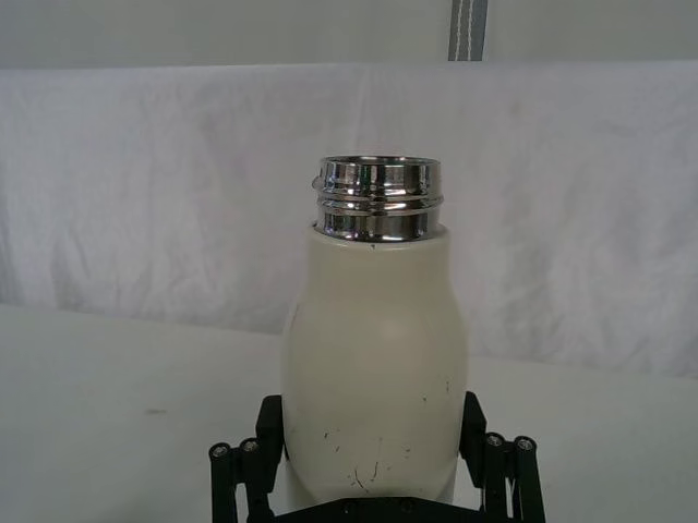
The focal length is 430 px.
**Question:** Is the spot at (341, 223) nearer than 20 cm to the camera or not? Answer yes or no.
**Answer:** yes

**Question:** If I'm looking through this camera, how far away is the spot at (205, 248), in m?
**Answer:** That's 0.569 m.

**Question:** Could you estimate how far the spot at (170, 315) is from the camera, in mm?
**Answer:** Maybe 611 mm.

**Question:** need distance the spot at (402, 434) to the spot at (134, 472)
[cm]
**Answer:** They're about 25.8 cm apart.

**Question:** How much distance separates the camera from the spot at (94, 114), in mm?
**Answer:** It's 546 mm away.

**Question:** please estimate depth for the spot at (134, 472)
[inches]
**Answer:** It's 12.0 in away.

